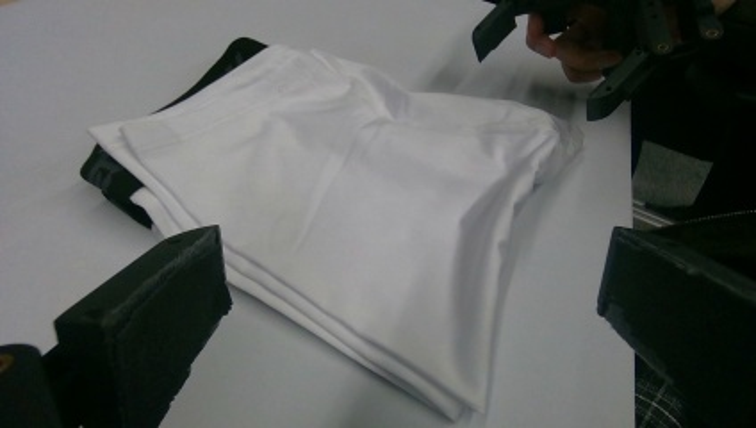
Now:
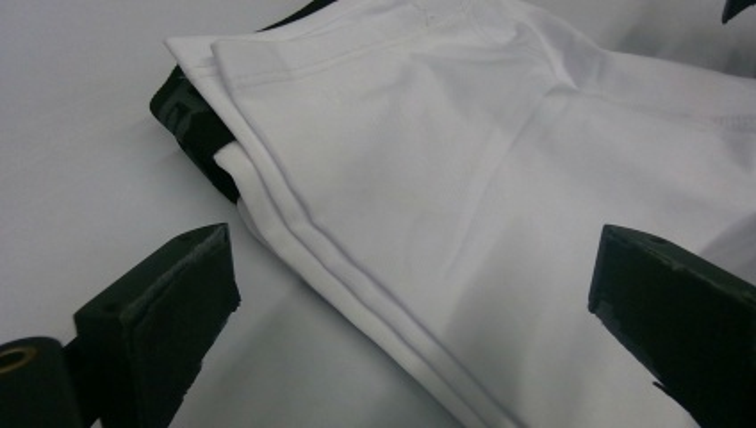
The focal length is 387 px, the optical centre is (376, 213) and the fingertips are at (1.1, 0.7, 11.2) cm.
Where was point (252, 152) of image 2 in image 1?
[157, 192]
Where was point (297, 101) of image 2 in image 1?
[187, 156]
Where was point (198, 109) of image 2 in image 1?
[115, 170]
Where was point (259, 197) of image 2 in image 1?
[166, 221]
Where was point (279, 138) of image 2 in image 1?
[175, 181]
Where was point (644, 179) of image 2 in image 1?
[429, 171]
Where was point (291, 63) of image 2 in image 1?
[179, 131]
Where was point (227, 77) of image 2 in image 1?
[133, 147]
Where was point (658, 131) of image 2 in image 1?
[439, 139]
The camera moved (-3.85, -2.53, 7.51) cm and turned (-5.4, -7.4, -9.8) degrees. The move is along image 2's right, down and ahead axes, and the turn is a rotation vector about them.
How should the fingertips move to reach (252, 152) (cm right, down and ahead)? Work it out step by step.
In image 1: (157, 192)
Lens distortion: small, but the parallax is too slight for a reliable depth
Depth by eye ≈ 12.3 cm
Right of the camera = (x − centre x) × depth / focal length = (252 − 376) × 12.3 / 387 = -3.9 cm
Down from the camera = (y − centre y) × depth / focal length = (152 − 213) × 12.3 / 387 = -1.9 cm
From the fingertips = (right, down, depth) − fingertips = (-3.9, -1.9, 12.3) − (1.1, 0.7, 11.2) = (-5.0, -2.6, 1.1) cm
Would the fingertips close on that exact spot? no
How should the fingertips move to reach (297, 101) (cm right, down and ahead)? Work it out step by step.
In image 1: (187, 156)
Lens distortion: small
Corrected for the turn = (187, 156) rotated by (5.4, 7.4, 9.8) degrees = (257, 96)
Parallax in x = 257 − 297 = -40 px
Pixels from centre = 257 − 376 = -119 px
Depth = (focal length × move right − pixels from centre × move ahead) / parallax = (387 × (-3.85) − (-119) × 7.51) / (-40) = (-1489.95 − (-893.69)) / (-40) = -596.26 / (-40) = 14.9 cm
Right of the camera = (x − centre x) × depth / focal length = (297 − 376) × 14.9 / 387 = -3.0 cm
Down from the camera = (y − centre y) × depth / focal length = (101 − 213) × 14.9 / 387 = -4.3 cm
From the fingertips = (right, down, depth) − fingertips = (-3.0, -4.3, 14.9) − (1.1, 0.7, 11.2) = (-4.1, -5.0, 3.7) cm
Would the fingertips close on that exact spot? no
